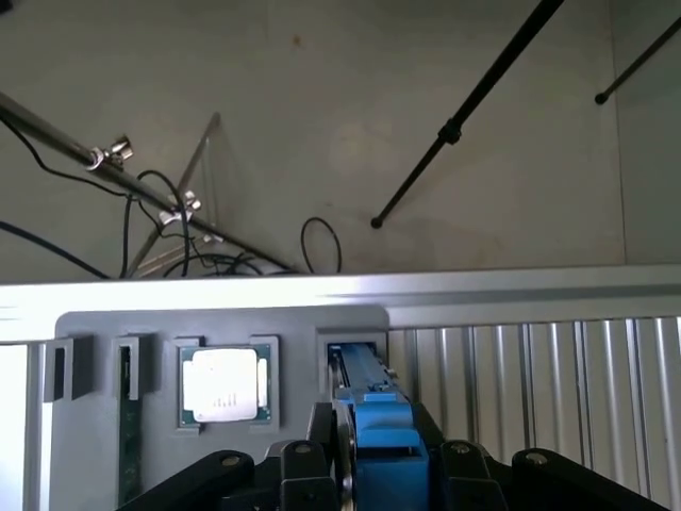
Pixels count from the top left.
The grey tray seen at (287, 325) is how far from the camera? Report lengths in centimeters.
Estimated at 26.8 cm.
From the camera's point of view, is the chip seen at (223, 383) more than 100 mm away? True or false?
true
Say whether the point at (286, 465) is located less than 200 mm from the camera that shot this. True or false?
true
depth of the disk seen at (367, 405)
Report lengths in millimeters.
Depth: 116 mm.
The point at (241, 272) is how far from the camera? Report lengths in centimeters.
Roughly 106.4 cm.
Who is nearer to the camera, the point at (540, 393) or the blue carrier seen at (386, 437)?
That would be the blue carrier seen at (386, 437).
